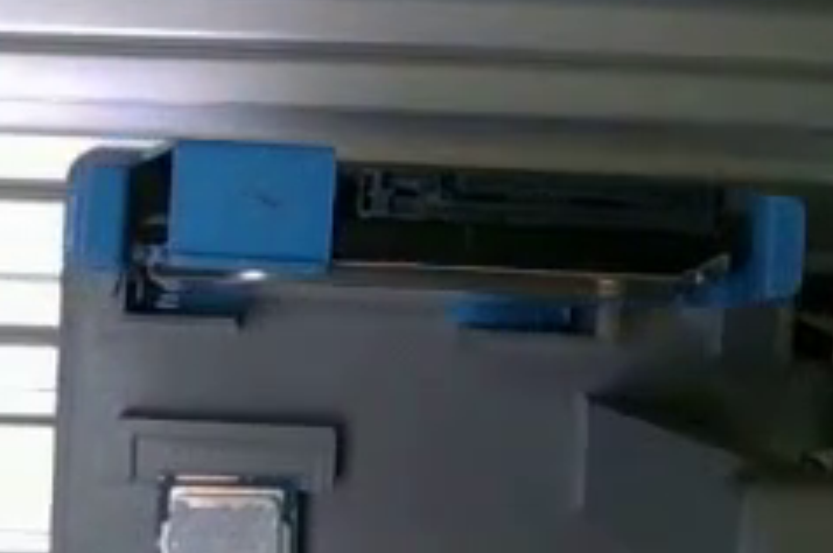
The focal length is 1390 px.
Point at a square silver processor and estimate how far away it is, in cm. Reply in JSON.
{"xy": [225, 533], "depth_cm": 36.1}
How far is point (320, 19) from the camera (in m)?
0.374
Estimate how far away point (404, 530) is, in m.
0.373
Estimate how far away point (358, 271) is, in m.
0.230
